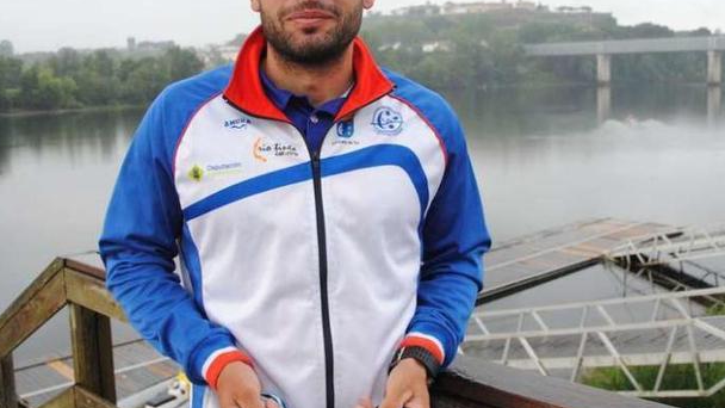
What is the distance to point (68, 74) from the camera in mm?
76998

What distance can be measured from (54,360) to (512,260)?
12.1m

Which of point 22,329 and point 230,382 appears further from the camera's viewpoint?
point 22,329

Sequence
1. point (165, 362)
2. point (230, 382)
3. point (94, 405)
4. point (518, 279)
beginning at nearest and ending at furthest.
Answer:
point (230, 382) < point (94, 405) < point (165, 362) < point (518, 279)

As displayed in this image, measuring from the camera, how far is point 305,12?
148 cm

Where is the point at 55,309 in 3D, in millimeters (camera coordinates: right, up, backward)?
(-805, -276, -2065)

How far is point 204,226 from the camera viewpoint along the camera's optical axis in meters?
1.44

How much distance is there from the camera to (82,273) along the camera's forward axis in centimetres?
190

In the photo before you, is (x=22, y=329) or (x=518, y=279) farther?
(x=518, y=279)

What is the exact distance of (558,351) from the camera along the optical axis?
38.3 ft

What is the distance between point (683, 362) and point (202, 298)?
9220mm

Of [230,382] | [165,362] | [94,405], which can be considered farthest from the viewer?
[165,362]

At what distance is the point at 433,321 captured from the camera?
1.45 metres

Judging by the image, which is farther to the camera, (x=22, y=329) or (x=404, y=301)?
(x=22, y=329)

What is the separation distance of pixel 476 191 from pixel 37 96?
7594 centimetres

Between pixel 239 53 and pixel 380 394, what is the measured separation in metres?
0.72

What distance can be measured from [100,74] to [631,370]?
74.7 m

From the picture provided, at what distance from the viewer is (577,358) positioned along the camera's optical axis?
411 inches

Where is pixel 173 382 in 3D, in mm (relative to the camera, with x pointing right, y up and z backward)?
(-3410, -3212, -14237)

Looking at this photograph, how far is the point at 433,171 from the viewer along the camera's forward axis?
151 centimetres

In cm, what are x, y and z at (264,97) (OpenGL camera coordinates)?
(-19, 20, -147)

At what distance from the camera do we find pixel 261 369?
55.8 inches

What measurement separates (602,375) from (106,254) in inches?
405
